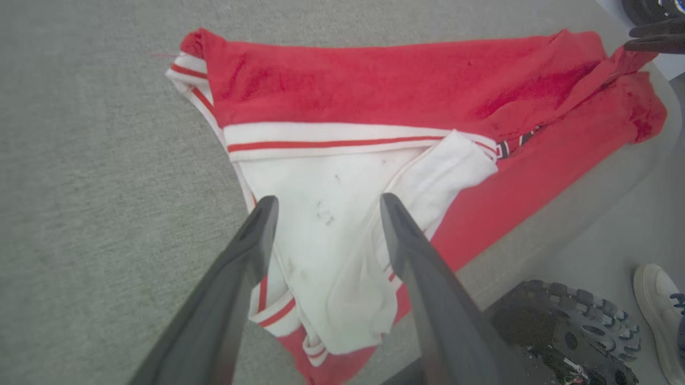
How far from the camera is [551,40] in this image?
0.831 feet

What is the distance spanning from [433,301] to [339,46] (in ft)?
0.625

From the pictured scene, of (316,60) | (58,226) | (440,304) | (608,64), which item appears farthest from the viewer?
(608,64)

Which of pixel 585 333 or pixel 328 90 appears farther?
pixel 585 333

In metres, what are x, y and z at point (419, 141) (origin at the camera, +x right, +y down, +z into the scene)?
(0.050, -0.026, 0.171)

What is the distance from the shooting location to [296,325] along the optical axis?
5.04 inches

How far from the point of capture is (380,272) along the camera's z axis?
13.3 cm

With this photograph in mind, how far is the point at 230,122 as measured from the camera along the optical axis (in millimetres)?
140

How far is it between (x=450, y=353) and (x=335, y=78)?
156 mm

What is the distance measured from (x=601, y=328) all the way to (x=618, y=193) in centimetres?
27.9

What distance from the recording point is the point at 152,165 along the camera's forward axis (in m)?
0.138

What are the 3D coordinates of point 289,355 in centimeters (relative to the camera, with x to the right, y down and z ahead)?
(-2.8, 9.2, 13.6)

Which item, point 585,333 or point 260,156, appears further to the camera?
point 585,333

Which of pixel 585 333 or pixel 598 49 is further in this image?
pixel 585 333

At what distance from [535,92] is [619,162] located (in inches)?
5.33

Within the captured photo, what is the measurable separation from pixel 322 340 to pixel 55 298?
0.123 metres

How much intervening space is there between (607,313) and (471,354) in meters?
0.531

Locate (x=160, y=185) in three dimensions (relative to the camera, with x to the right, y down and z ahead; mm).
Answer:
(-96, 2, 136)

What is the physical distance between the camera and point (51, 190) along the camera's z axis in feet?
0.401

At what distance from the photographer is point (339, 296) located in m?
0.131

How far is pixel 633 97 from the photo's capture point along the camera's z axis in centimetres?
26.8

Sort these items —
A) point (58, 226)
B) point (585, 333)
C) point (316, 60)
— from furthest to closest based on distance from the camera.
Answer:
point (585, 333)
point (316, 60)
point (58, 226)

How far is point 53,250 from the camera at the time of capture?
11.5cm
